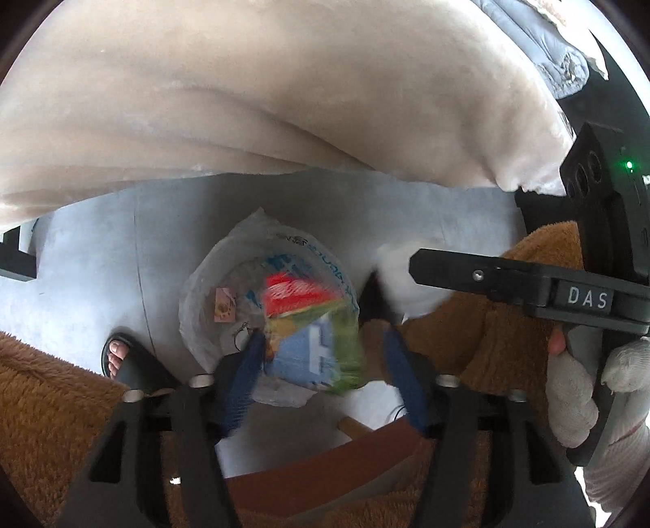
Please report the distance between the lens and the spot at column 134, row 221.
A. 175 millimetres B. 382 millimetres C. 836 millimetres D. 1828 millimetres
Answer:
B. 382 millimetres
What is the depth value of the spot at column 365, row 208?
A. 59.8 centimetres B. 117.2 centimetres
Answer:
A. 59.8 centimetres
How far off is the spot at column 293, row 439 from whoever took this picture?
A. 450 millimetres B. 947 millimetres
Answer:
A. 450 millimetres
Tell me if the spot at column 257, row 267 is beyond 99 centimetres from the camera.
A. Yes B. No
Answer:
B. No
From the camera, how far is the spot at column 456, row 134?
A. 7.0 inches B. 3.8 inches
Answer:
A. 7.0 inches
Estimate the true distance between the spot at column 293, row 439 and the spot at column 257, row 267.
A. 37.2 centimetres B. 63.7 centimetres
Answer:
A. 37.2 centimetres
